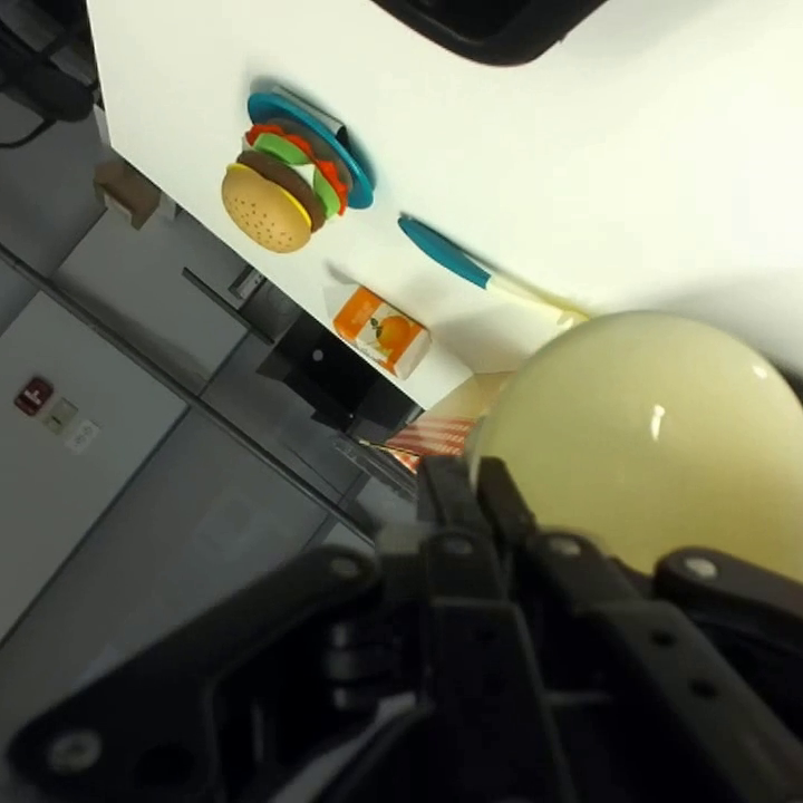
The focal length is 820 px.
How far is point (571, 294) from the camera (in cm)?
45.0
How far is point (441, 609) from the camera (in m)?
0.10
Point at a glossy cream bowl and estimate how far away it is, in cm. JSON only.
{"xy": [647, 431], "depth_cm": 19.8}
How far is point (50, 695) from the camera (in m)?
2.83
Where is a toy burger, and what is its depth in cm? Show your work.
Location: (296, 180)
Edges: (224, 203), (345, 129)
Apparent span = √((345 − 224)² + (203 − 129)²) = 142 px
Actual span ≈ 8.5 cm
Distance = focal length × actual span / apparent span = 820 × 8.5 / 142 = 49.1 cm
